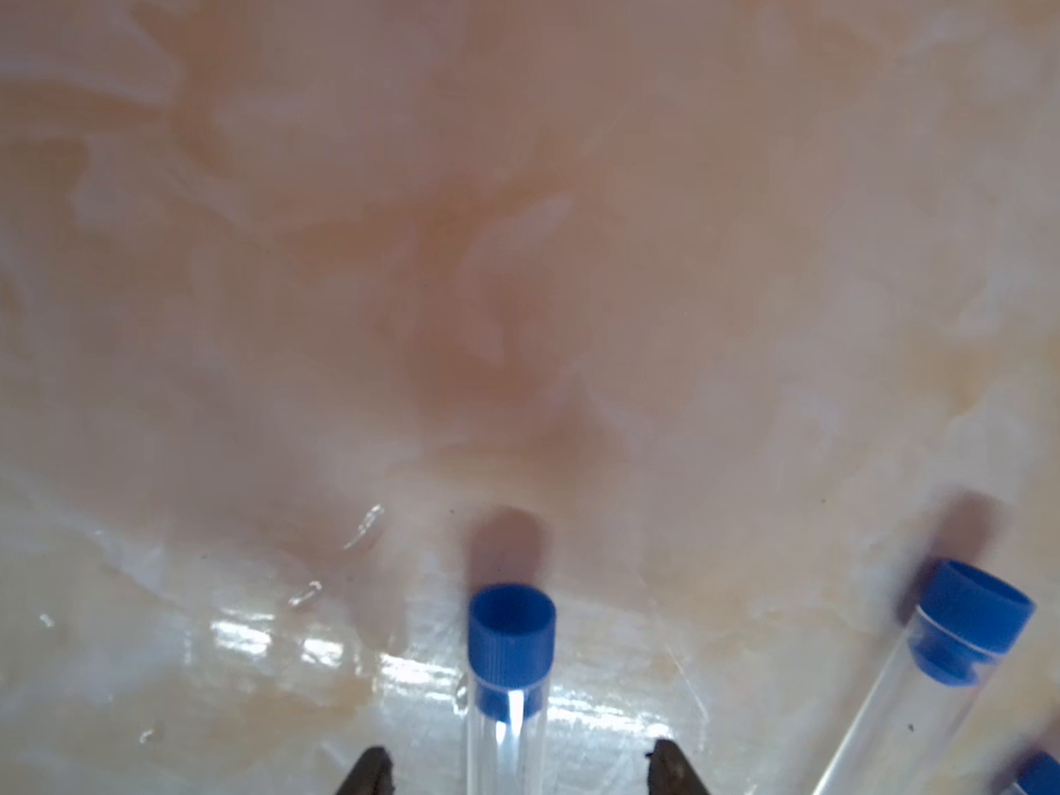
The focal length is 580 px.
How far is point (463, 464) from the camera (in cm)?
9.9
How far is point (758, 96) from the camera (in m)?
0.085
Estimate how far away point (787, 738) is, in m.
0.128
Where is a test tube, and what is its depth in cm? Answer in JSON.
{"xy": [512, 611], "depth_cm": 9.9}
